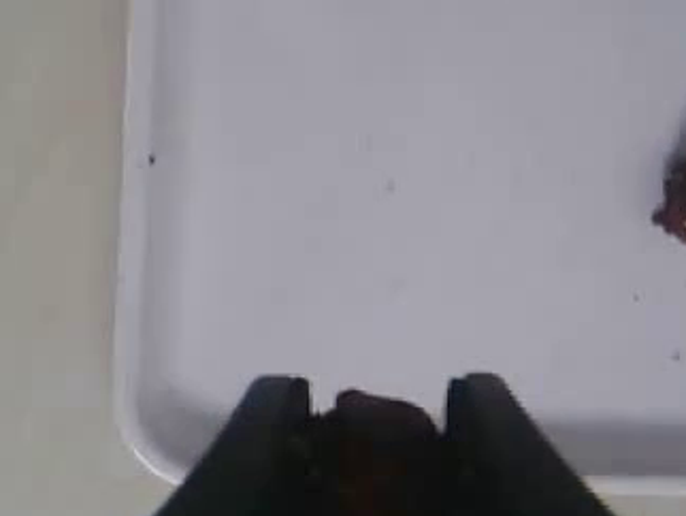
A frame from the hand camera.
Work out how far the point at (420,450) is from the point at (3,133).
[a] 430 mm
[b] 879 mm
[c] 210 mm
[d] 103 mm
c
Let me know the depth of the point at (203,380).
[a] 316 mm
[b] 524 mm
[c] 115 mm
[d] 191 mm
a
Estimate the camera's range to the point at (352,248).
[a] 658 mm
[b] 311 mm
b
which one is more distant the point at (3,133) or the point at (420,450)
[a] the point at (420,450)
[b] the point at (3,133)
b
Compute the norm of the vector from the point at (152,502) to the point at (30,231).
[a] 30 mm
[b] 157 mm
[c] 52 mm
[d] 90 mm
d
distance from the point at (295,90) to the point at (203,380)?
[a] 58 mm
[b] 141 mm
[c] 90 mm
c
